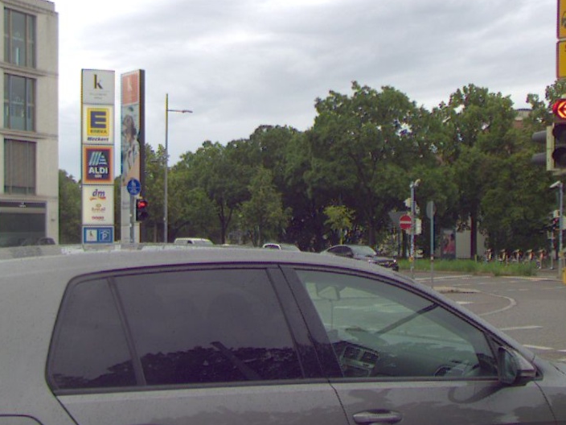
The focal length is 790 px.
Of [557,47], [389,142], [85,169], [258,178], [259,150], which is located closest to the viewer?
[557,47]

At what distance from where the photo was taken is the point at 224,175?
70.6 m

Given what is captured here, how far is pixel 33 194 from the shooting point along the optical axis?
50.1 m

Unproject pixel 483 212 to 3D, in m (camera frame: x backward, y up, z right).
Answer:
(-60.27, -0.03, 14.55)

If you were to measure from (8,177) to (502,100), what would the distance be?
37.7 m

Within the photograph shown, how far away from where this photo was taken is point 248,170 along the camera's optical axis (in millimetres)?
69902

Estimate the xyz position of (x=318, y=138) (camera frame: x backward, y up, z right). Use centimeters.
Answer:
(-6624, 579, 277)

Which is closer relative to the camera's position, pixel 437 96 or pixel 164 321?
pixel 164 321

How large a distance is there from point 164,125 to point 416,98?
2369 cm

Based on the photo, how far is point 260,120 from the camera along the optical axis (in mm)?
73852

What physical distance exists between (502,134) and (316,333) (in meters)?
62.5

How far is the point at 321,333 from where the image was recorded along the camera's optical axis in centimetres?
384

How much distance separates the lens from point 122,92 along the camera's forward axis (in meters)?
39.7

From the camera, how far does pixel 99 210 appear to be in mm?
38685

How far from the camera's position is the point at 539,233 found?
6025cm

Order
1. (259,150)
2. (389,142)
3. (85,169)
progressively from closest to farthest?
(85,169)
(389,142)
(259,150)

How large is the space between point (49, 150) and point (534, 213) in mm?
34301

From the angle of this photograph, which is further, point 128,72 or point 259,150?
point 259,150

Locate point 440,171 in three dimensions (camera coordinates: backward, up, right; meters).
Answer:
(-59.66, 2.84, 11.34)

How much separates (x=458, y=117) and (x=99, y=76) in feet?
134

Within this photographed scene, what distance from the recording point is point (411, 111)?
64201 millimetres

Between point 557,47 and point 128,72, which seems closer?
point 557,47

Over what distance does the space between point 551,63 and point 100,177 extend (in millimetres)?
31144
